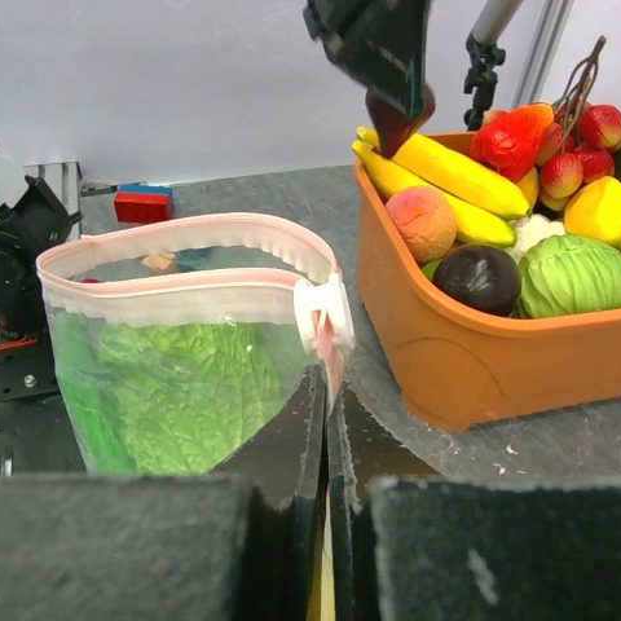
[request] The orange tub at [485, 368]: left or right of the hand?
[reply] right
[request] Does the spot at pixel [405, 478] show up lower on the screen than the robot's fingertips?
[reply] yes
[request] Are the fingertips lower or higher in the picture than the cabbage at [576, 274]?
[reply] lower
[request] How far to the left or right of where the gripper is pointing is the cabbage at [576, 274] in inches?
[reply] 7.0 right
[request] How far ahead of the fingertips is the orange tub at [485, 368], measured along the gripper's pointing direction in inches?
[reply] 6.3
